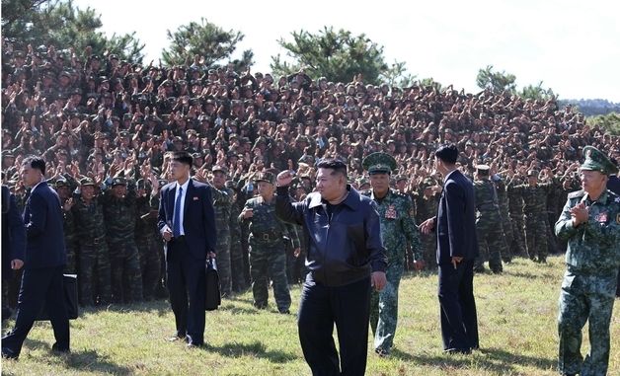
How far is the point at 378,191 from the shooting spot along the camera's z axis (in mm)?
9227

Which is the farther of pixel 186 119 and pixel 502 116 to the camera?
pixel 502 116

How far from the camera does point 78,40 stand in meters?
34.8

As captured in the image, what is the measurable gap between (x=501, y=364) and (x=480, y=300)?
4846 mm

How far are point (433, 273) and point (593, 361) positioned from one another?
32.5ft

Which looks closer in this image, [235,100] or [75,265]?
[75,265]

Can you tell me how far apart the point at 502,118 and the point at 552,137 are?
192 centimetres

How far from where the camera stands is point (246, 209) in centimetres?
1274

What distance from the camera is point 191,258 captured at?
9.73 meters

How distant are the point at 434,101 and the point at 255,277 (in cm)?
1958

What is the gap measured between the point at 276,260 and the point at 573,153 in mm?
21851

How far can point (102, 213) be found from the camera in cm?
1319

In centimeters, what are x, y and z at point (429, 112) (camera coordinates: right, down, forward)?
(395, -247, 3045)

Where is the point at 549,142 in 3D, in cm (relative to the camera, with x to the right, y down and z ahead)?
(837, -159, 3234)

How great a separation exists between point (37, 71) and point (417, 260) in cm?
1304

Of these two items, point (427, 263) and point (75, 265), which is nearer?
point (75, 265)

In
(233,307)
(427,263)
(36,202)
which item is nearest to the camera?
(36,202)

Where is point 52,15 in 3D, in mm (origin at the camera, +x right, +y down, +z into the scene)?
(-9150, -6147, 32906)

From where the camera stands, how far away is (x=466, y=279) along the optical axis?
9438mm

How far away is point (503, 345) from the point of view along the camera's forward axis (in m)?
9.94

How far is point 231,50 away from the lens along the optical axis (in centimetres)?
4388

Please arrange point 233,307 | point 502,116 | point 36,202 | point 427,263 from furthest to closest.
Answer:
point 502,116 → point 427,263 → point 233,307 → point 36,202

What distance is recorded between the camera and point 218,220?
46.5ft
